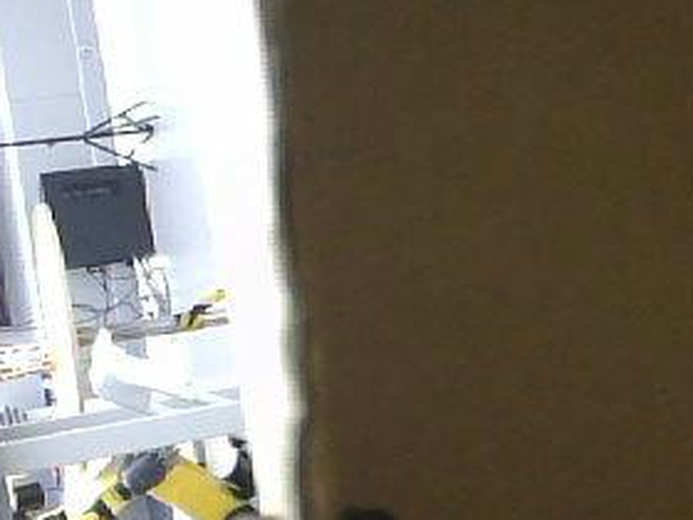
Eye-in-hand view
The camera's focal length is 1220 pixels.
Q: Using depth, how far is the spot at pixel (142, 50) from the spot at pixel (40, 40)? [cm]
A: It comes to 57 centimetres.
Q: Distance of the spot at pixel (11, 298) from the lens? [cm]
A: I'd say 585 centimetres.
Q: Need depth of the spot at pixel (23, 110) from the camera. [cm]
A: It's about 600 centimetres away.
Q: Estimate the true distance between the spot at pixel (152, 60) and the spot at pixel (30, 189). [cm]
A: Approximately 88 centimetres.
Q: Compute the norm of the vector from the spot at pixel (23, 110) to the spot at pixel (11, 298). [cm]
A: Around 94 centimetres, point to point.
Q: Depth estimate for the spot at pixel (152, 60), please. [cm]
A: 579 centimetres from the camera.
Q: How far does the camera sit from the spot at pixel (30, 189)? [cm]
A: Roughly 597 centimetres from the viewpoint.
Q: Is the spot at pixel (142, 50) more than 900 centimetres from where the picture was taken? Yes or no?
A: No
